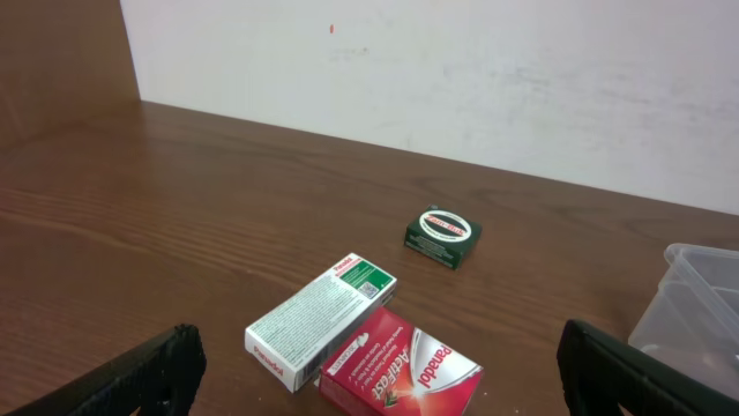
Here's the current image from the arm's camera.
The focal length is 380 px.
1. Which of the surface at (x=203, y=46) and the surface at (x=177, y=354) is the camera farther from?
That's the surface at (x=203, y=46).
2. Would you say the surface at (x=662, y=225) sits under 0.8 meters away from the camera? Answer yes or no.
yes
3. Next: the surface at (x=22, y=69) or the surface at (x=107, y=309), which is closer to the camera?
the surface at (x=107, y=309)
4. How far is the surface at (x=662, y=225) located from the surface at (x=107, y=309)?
Somewhere around 0.64 meters.
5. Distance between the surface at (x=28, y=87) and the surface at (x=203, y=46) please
0.24 meters
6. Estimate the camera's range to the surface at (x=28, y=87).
Close to 0.50 meters.
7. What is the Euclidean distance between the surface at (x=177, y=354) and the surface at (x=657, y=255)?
The distance is about 0.52 meters.
